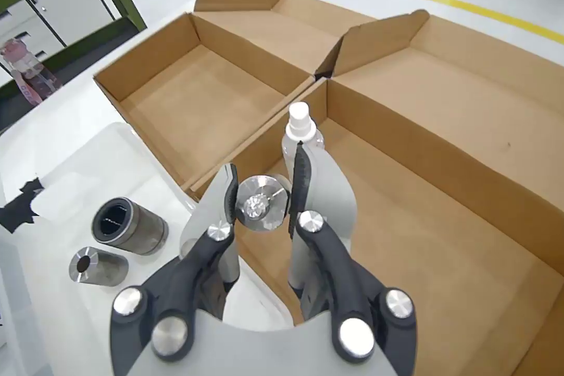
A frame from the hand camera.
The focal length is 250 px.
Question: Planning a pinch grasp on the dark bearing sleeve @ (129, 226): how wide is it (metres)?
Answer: Probably around 0.053 metres.

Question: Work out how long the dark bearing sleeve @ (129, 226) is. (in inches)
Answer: 3.2 inches or so.

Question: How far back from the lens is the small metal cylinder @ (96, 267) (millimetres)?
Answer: Close to 261 millimetres.

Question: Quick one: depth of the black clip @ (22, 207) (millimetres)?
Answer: Roughly 268 millimetres from the viewpoint.

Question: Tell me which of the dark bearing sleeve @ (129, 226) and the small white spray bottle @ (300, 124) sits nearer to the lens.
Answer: Looks like the small white spray bottle.

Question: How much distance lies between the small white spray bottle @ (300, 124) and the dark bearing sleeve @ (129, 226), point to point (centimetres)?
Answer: I'd say 20.4 centimetres.

